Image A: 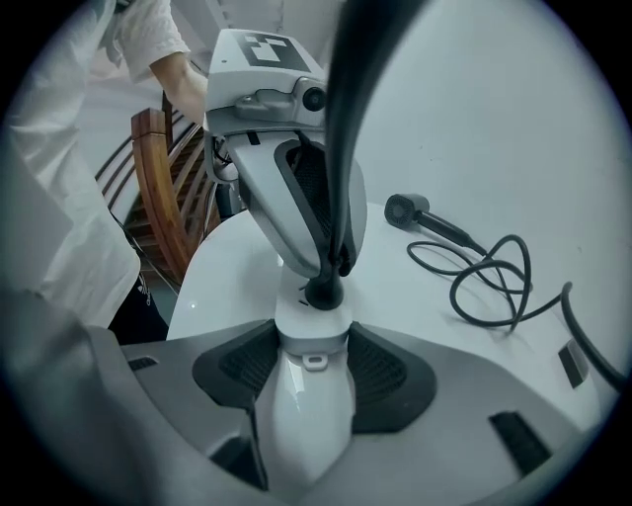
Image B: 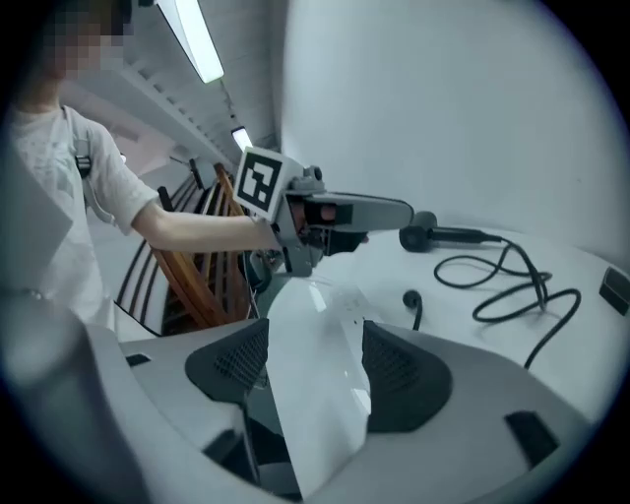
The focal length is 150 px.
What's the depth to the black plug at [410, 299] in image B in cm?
19.5

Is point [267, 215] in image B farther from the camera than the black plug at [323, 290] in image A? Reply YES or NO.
YES

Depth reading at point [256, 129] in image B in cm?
216.1

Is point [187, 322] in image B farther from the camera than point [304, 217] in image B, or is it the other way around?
point [187, 322] in image B

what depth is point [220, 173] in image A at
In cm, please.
10.4

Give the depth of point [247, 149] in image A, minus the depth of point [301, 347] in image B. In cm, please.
-14.4

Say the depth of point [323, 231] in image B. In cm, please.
19.2

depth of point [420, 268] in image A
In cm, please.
18.6

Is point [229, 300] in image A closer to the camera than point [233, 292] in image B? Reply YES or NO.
YES

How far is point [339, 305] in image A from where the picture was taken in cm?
9.7

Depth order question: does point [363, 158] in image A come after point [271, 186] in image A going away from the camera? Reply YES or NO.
YES

